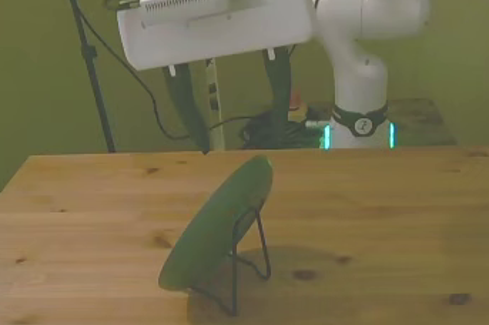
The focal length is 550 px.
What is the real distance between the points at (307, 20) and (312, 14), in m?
0.021
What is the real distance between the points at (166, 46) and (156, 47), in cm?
1.1
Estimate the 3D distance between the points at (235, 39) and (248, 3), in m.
0.035
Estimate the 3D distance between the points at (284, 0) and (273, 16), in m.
0.018
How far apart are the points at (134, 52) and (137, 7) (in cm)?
4.4
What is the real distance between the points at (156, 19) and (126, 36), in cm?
3.7
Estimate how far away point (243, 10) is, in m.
0.516
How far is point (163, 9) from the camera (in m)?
0.540
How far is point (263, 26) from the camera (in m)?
0.516
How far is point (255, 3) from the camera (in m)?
0.510
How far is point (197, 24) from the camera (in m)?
0.534
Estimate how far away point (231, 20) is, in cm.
52.2
